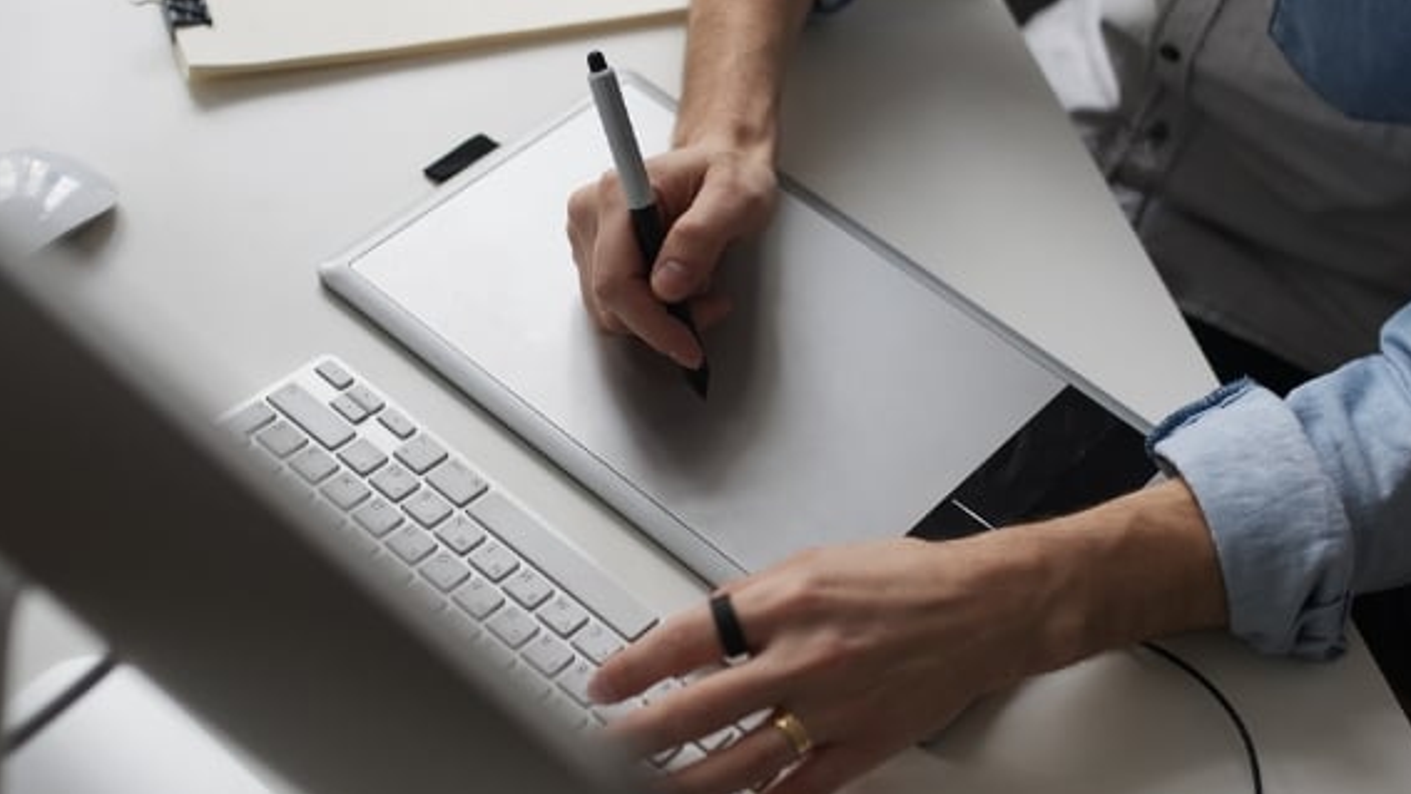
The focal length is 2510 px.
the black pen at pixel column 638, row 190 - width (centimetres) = 1.2
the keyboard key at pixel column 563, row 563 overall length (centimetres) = 8.4
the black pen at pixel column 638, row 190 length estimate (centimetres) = 14.8
